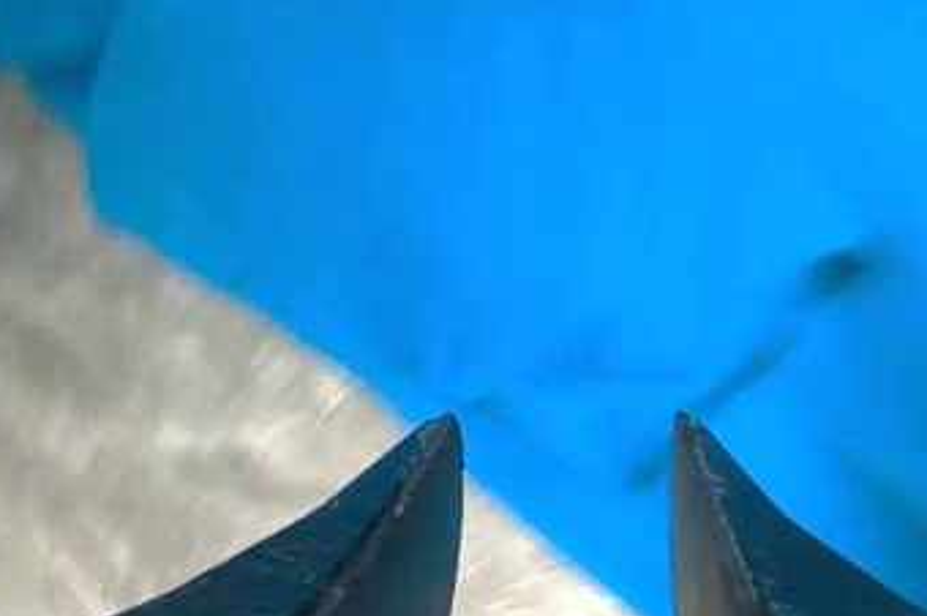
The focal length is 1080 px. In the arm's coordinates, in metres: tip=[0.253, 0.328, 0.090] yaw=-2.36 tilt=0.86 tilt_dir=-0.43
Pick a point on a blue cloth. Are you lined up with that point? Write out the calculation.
Blue cloth: at (909, 74)
Going straight down, the gripper lands at: (709, 379)
Error right in the picture ≈ 0.038 m
Error up in the picture ≈ 0.058 m
Picture right, in the arm's axes = (cos(yaw), sin(yaw)) = (cos(-2.36), sin(-2.36)) = (-0.710, -0.704)
Picture up, in the arm's axes = (-sin(yaw), cos(yaw)) = (0.704, -0.710)
Move = error right × picture right + error up × picture up = 0.038 × (-0.710, -0.704) + 0.058 × (0.704, -0.710) = (0.014, -0.068) m
Goal = tip + move = (0.253, 0.328) + (0.014, -0.068) = (0.267, 0.260) m
Length of the move = √(0.014² + (-0.068)²) = 0.069 m
Lined up (within 0.02 m)? 0.069 ≥ 0.02, so no
